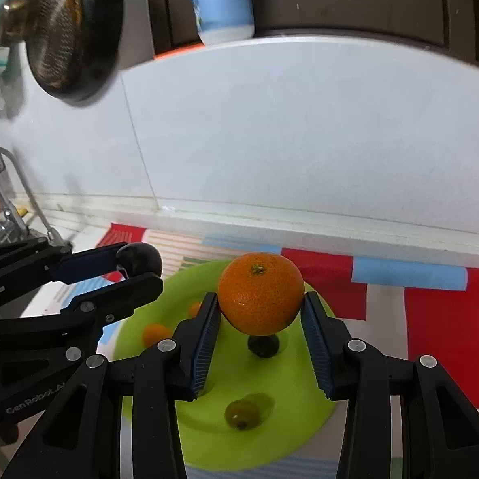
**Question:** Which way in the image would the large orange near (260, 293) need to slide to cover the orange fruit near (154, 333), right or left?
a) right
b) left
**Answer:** b

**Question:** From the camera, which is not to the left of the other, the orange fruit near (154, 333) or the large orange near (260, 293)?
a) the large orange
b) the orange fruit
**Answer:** a

